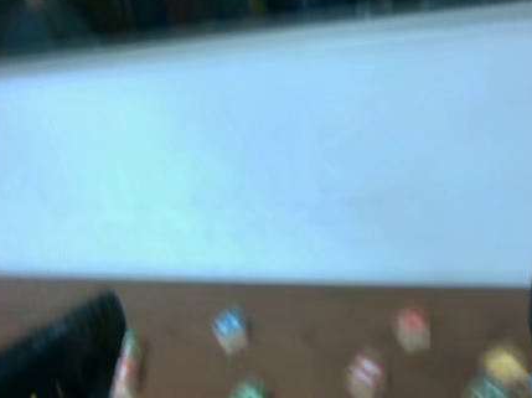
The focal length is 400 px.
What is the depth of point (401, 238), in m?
0.58
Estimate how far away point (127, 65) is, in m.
0.54
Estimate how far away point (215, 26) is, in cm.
55.3
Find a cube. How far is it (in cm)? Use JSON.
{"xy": [412, 322], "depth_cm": 50.8}
